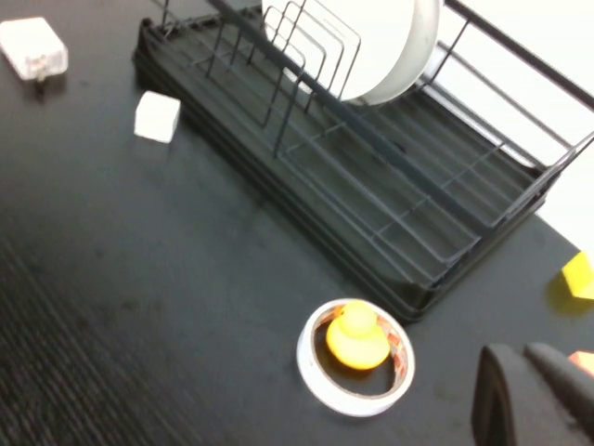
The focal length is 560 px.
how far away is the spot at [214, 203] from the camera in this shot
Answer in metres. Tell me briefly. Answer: The spot at [214, 203] has a depth from the camera of 0.546 metres.
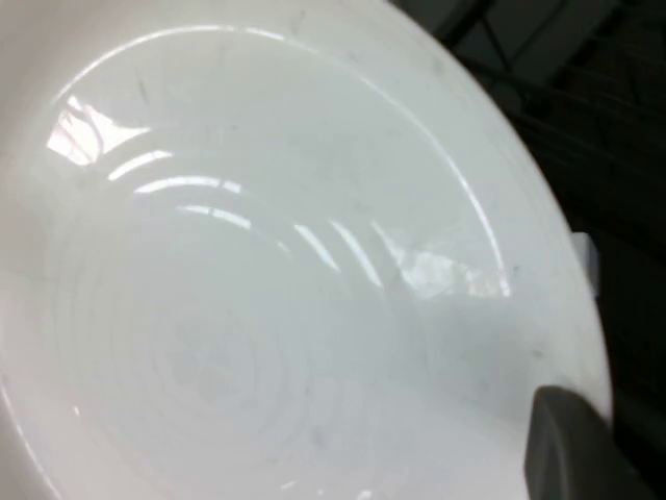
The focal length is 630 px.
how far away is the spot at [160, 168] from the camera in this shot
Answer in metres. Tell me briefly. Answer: The spot at [160, 168] has a depth from the camera of 0.167 metres.
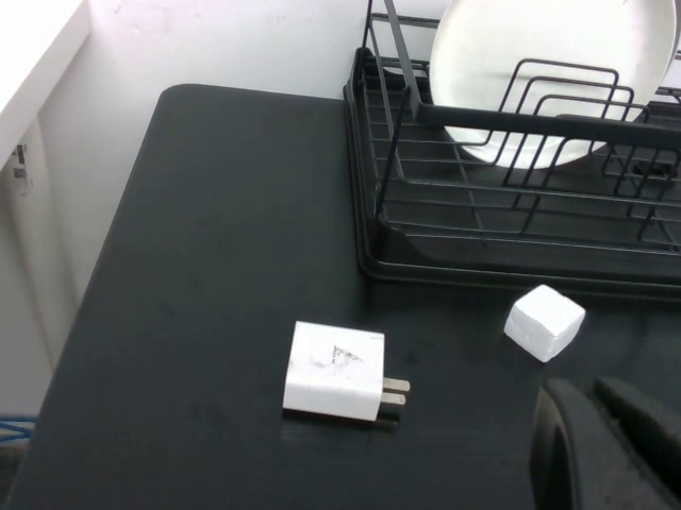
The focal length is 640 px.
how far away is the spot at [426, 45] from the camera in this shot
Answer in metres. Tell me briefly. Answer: The spot at [426, 45] has a depth from the camera of 0.670 metres.
